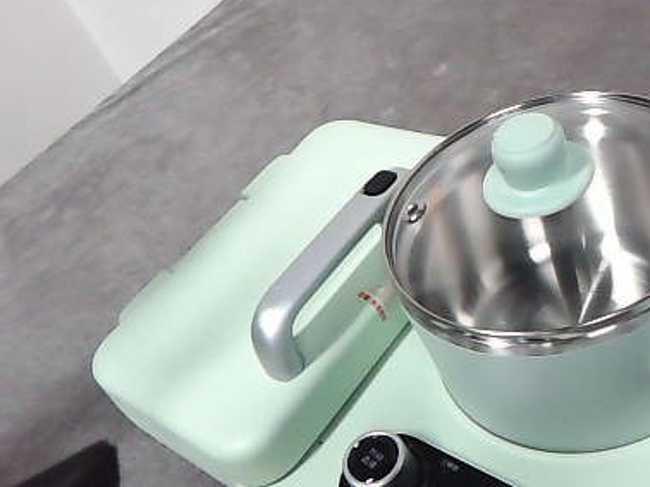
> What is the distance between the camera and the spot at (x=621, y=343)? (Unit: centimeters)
It's 29.5 cm away.
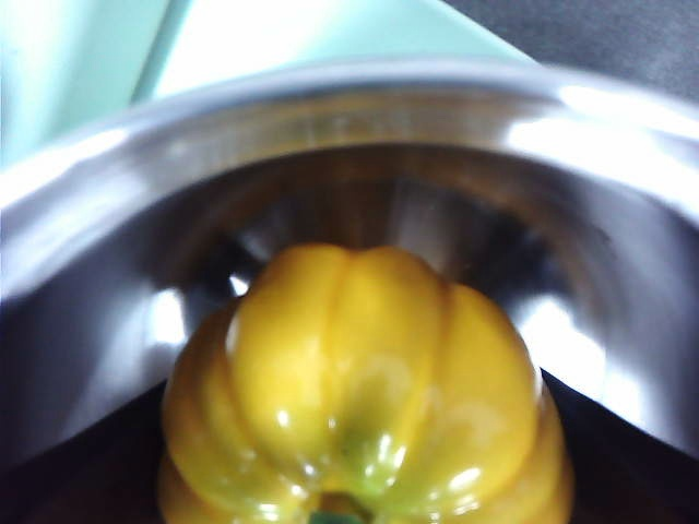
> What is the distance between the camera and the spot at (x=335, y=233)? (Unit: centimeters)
It's 12.4 cm away.
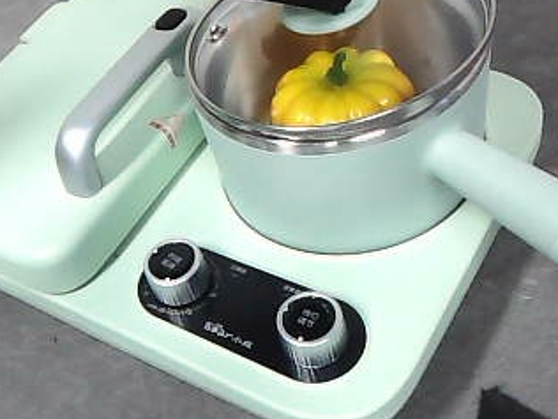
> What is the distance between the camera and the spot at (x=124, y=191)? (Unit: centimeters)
It's 45.5 cm away.
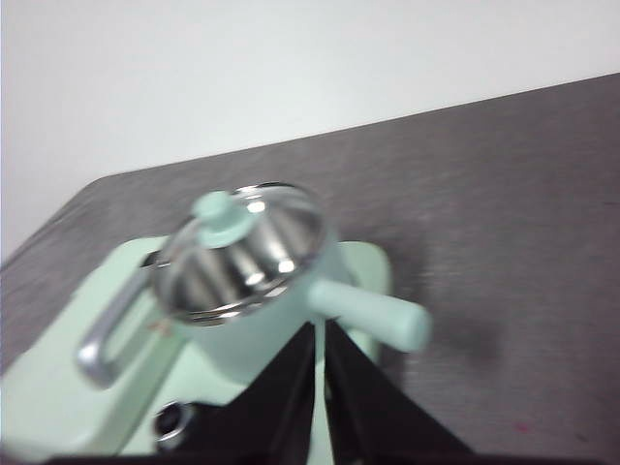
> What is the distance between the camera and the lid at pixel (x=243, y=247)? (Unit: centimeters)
It's 33.7 cm away.
